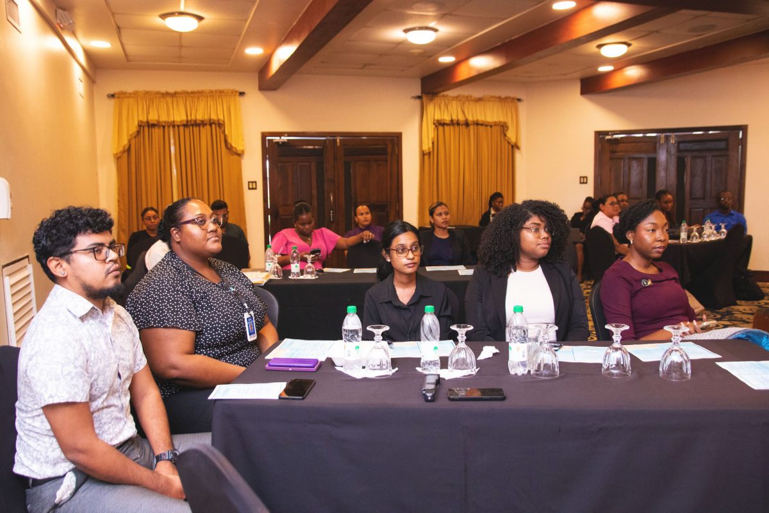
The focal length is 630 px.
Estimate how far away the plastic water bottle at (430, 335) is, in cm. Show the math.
Opposite edges: (429, 305), (430, 373)
Actual size ≈ 25.7 cm
Apparent size = sqrt((430 - 429)^2 + (373 - 305)^2) = 68 px
Distance = focal length * actual size / apparent size = 630 * 25.7 / 68 = 238.1 cm
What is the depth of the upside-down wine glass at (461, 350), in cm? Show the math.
Opposite edges: (464, 324), (464, 375)
Actual size ≈ 18.7 cm
Apparent size = 375 - 324 = 51 px
Distance = focal length * actual size / apparent size = 630 * 18.7 / 51 = 231.0 cm
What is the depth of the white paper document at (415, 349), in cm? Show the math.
Opposite edges: (389, 349), (454, 347)
Actual size ≈ 26.9 cm
Apparent size = sqrt((454 - 389)^2 + (349 - 347)^2) = 65 px
Distance = focal length * actual size / apparent size = 630 * 26.9 / 65 = 260.7 cm
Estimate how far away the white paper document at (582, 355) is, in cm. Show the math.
Opposite edges: (556, 353), (604, 355)
Actual size ≈ 19.0 cm
Apparent size = sqrt((604 - 556)^2 + (355 - 353)^2) = 48 px
Distance = focal length * actual size / apparent size = 630 * 19.0 / 48 = 249.4 cm
